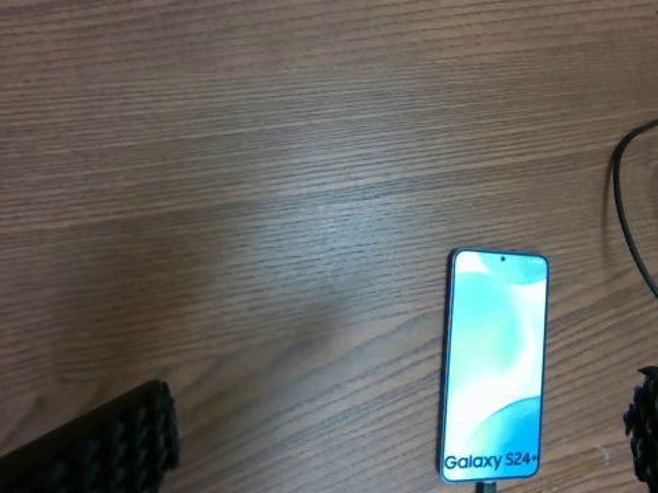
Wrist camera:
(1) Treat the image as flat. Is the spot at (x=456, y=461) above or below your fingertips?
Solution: below
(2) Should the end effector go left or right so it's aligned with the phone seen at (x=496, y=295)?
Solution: right
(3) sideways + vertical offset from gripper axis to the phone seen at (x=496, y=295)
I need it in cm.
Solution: right: 7 cm, then down: 9 cm
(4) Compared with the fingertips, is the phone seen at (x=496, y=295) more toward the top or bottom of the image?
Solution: top
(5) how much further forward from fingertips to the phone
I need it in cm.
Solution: around 19 cm
